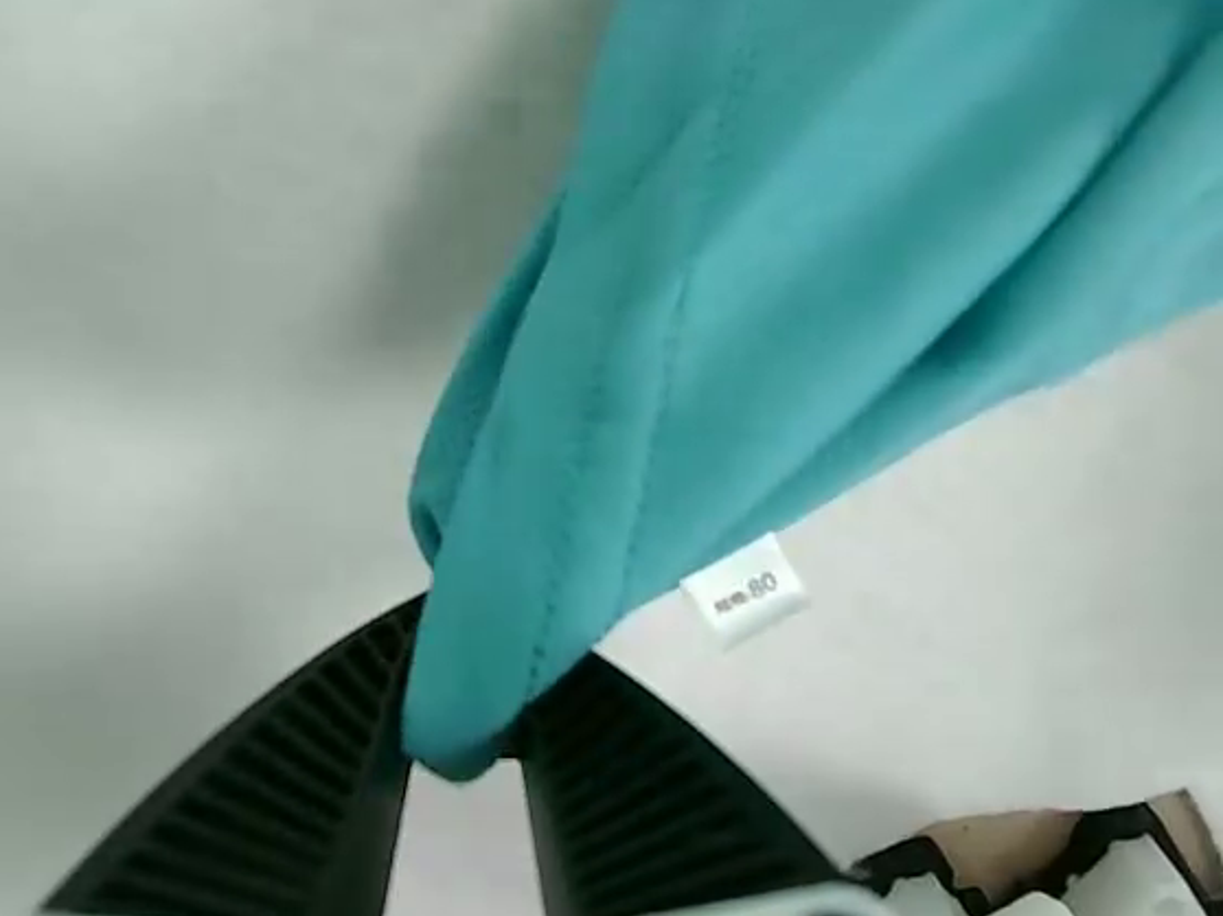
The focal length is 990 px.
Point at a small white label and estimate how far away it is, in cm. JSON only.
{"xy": [741, 594], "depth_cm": 19.9}
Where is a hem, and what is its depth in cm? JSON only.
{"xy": [481, 621], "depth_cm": 11.4}
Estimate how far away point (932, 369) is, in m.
0.155
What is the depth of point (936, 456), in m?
0.187
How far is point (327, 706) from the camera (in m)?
0.108
